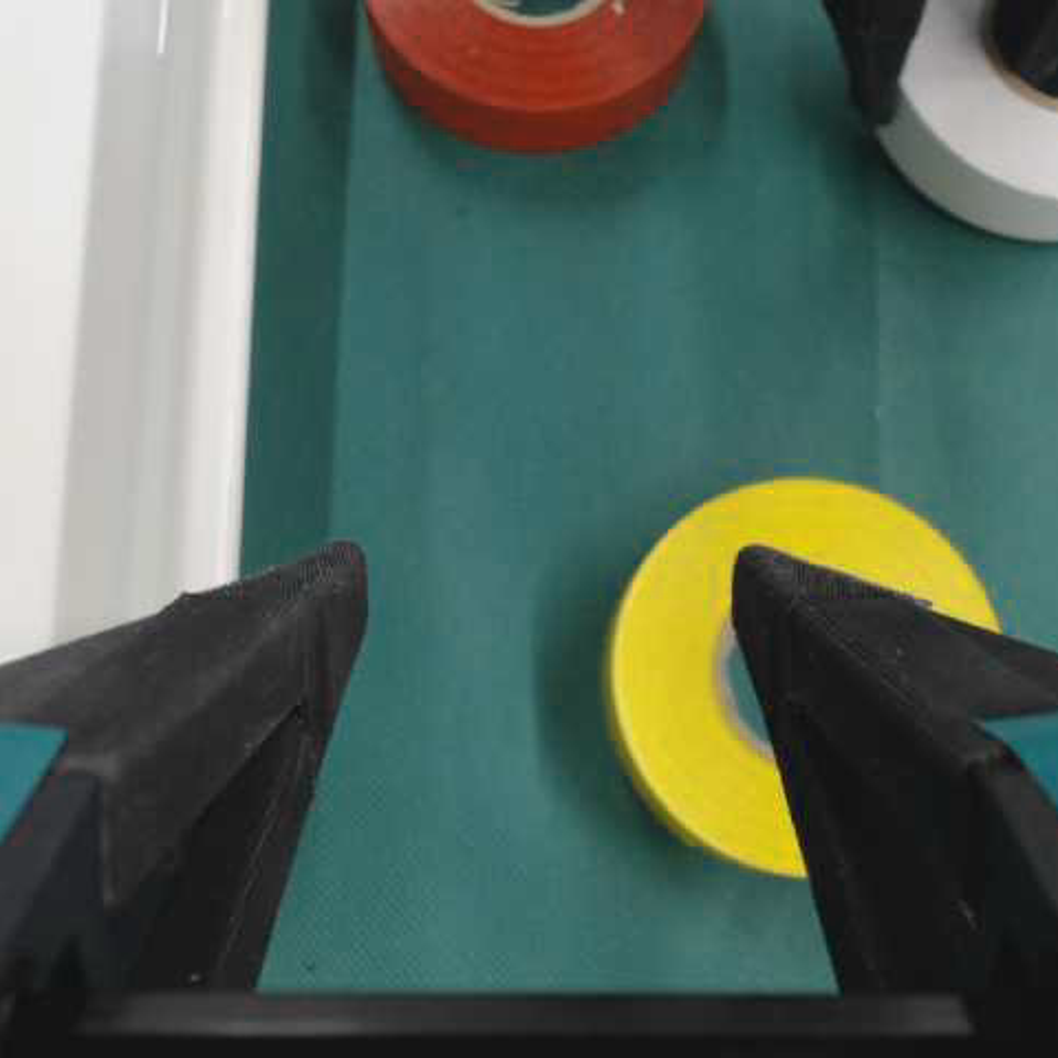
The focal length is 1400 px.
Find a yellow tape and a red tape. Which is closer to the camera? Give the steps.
Yellow tape: at (668, 666), depth ≈ 25.8 cm
Red tape: at (538, 67), depth ≈ 28.5 cm
Compare the depths: 25.8 < 28.5
Answer: yellow tape
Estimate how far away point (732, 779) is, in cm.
25.5
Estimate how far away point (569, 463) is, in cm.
28.5
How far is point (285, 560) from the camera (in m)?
0.278
